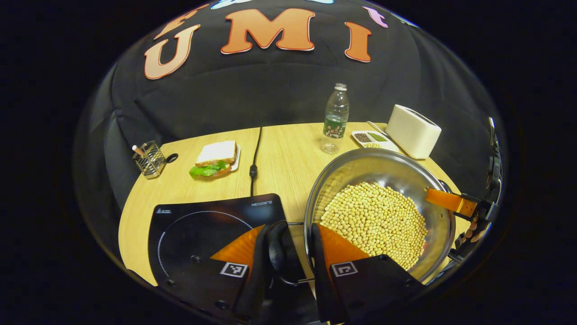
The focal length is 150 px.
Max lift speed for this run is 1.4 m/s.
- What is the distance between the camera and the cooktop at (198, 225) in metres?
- 0.176 m
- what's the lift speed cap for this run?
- 1.4 m/s
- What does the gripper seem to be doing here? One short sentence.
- It seems to be handling a large metal pan or bowl filled with small round beige pieces.
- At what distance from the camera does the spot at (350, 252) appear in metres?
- 0.077 m
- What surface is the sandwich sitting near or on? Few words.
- a light wooden table
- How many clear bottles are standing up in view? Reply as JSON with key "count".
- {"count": 1}
